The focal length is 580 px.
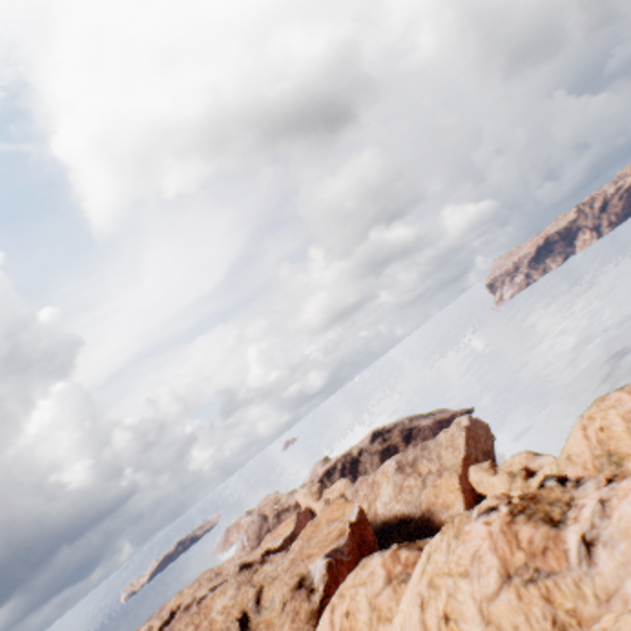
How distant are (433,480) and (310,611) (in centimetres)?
3114

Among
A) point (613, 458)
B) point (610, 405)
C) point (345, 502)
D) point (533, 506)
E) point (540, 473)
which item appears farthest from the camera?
point (345, 502)

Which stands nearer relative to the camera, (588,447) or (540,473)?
(588,447)

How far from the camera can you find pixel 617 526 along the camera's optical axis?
83.5 ft

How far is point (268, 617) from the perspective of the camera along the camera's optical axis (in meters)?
61.9

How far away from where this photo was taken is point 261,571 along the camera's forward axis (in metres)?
82.0

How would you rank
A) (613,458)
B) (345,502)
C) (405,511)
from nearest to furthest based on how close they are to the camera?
1. (613,458)
2. (345,502)
3. (405,511)

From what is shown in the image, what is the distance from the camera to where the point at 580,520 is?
26.7 metres

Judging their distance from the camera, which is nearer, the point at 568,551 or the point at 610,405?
the point at 568,551

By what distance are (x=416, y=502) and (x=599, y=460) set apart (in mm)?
38002

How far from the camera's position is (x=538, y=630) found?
2553 cm

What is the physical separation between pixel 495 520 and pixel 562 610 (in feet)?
15.8

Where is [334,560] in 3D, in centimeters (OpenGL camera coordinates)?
(182, -2323, -5827)

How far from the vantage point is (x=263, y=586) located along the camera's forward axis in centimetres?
6656

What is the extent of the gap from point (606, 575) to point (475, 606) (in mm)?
5970

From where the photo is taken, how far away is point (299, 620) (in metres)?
55.0

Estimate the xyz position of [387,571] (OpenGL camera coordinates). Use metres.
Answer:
(4.98, -17.57, -42.29)

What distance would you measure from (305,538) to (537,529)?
171 ft

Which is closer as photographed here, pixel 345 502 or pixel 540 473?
pixel 540 473

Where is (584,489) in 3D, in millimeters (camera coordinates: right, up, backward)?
(12667, -8080, -28507)

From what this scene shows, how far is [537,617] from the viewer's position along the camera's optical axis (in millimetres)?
25774

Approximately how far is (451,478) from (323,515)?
56.2ft

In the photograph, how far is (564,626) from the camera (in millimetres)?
25013
